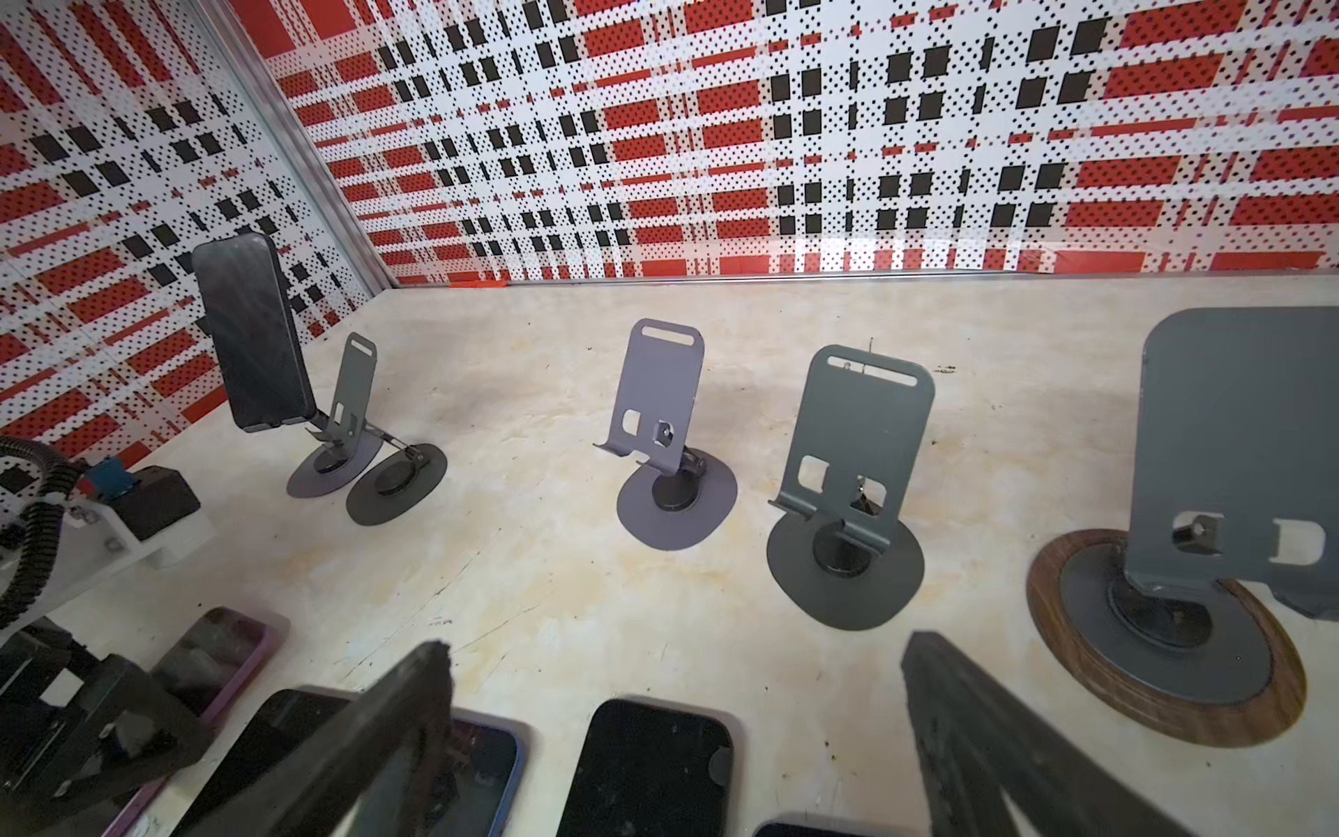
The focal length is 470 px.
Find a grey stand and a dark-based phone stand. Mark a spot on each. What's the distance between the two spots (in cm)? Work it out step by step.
Grey stand: at (816, 550), depth ≈ 27.7 cm
Dark-based phone stand: at (676, 498), depth ≈ 32.7 cm
Gap across the image ≈ 8.5 cm
Depth gap = 32.7 − 27.7 = 5.0 cm
Total distance = √(gap across the image² + depth gap²) = √(8.5² + 5.0²) = 9.9 cm
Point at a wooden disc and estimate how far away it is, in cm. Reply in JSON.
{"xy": [1201, 727], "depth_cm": 18.8}
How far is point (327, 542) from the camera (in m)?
0.37
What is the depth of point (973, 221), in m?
0.49
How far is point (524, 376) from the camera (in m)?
0.49
